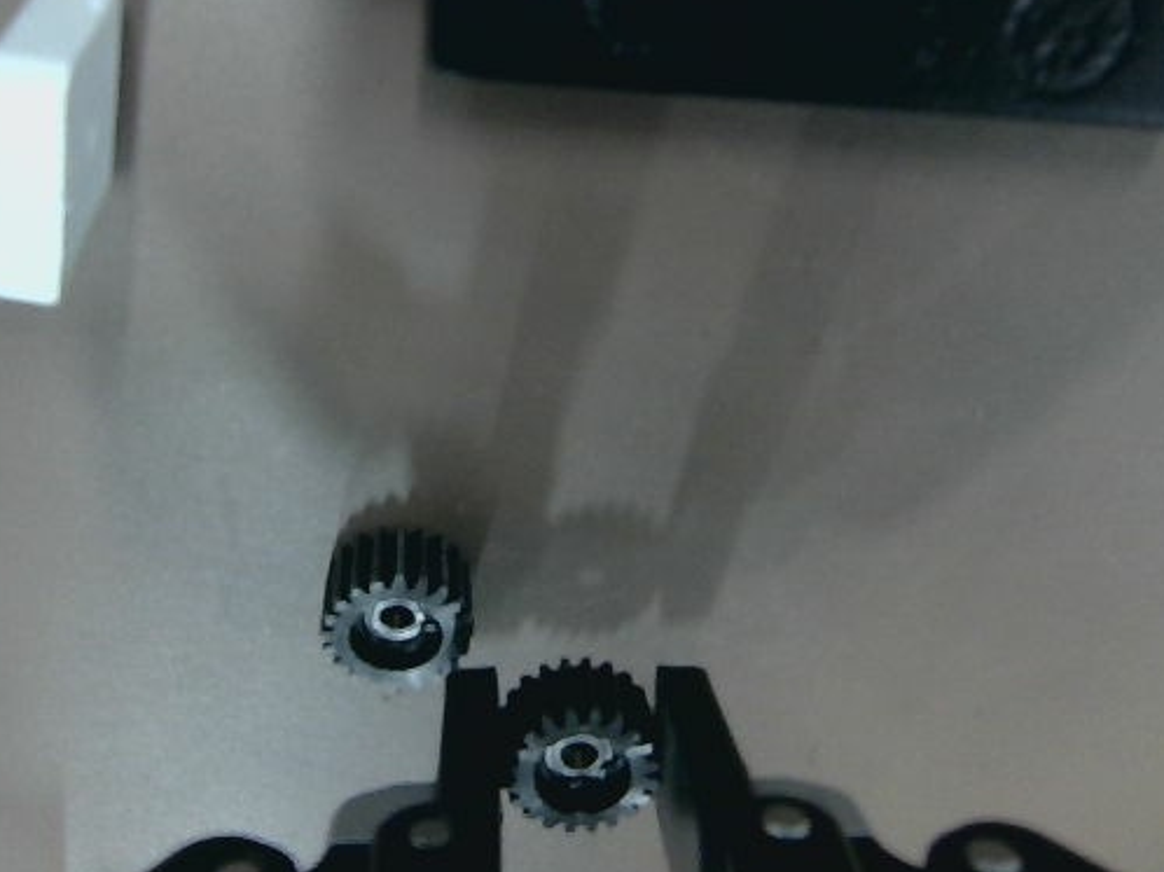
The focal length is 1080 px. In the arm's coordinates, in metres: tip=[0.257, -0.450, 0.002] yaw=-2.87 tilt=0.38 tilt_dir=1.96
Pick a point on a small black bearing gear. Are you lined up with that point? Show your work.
Small black bearing gear: at (578, 753)
Where the gripper would land: (576, 734)
Error right in the picture ~ -0.001 m
Error up in the picture ~ 0.005 m
Picture right, in the arm's axes = (cos(yaw), sin(yaw)) = (cos(-2.87), sin(-2.87)) = (-0.963, -0.268)
Picture up, in the arm's axes = (-sin(yaw), cos(yaw)) = (0.268, -0.963)
Move = error right * picture right + error up * picture up = -0.001 * (-0.963, -0.268) + 0.005 * (0.268, -0.963) = (0.002, -0.005) m
Goal = tip + move = (0.257, -0.450) + (0.002, -0.005) = (0.259, -0.455) m
Distance to move = sqrt(0.002**2 + (-0.005)**2) = 0.005 m
Lined up (within 0.02 m)? 0.005 < 0.02, so yes
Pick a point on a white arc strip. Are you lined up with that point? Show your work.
White arc strip: at (43, 132)
Where the gripper would land: (576, 734)
Error right in the picture ~ -0.049 m
Error up in the picture ~ 0.099 m
Picture right, in the arm's axes = (cos(yaw), sin(yaw)) = (cos(-2.87), sin(-2.87)) = (-0.963, -0.268)
Picture up, in the arm's axes = (-sin(yaw), cos(yaw)) = (0.268, -0.963)
Move = error right * picture right + error up * picture up = -0.049 * (-0.963, -0.268) + 0.099 * (0.268, -0.963) = (0.074, -0.082) m
Goal = tip + move = (0.257, -0.450) + (0.074, -0.082) = (0.331, -0.532) m
Distance to move = sqrt(0.074**2 + (-0.082)**2) = 0.110 m
Lined up (within 0.02 m)? 0.110 >= 0.02, so no
